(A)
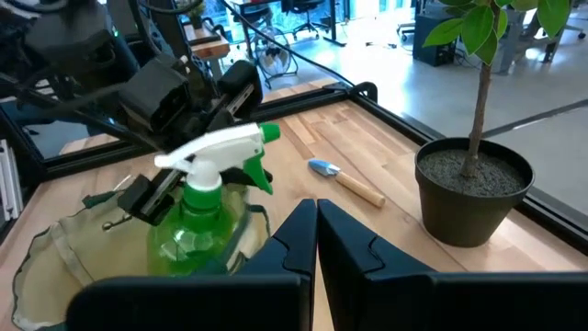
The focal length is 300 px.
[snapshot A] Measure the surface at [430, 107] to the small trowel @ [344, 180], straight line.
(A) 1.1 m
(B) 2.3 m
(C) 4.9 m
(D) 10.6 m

(B) 2.3 m

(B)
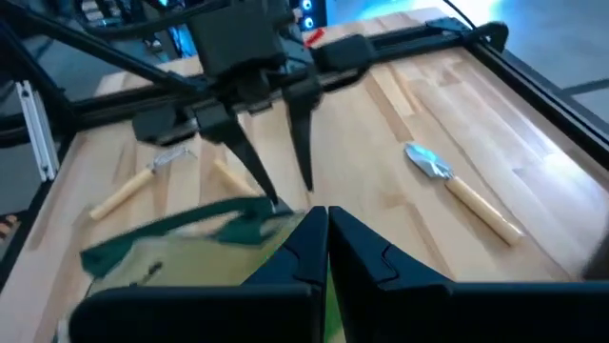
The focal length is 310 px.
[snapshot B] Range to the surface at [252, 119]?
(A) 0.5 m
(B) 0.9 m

(A) 0.5 m

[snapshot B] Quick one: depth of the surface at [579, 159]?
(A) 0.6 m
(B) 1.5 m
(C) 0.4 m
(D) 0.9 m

(C) 0.4 m

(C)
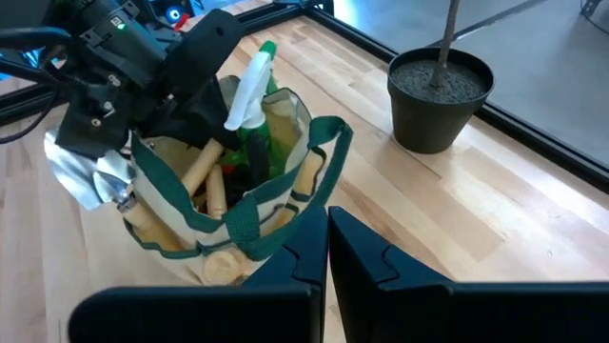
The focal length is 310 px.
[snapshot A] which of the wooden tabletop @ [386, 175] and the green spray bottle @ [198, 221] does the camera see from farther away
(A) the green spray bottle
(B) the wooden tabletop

(B) the wooden tabletop

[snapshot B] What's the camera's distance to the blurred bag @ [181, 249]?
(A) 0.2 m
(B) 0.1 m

(A) 0.2 m

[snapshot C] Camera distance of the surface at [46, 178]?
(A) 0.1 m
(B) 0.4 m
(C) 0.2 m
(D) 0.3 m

(B) 0.4 m

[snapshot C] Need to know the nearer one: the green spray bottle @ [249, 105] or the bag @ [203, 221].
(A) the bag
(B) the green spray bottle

(A) the bag

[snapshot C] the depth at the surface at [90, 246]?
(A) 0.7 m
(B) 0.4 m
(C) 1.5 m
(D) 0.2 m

(B) 0.4 m

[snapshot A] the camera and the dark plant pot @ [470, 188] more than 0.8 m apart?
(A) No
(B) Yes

(A) No

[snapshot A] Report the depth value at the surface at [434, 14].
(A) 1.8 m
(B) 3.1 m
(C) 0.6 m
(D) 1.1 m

(B) 3.1 m

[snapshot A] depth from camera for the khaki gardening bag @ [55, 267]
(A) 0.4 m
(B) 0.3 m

(B) 0.3 m

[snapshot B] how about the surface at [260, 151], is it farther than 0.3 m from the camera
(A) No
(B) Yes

(B) Yes

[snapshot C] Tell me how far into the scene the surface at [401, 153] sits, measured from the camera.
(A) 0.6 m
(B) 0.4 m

(B) 0.4 m

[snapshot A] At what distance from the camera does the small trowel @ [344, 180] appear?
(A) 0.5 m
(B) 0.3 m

(A) 0.5 m

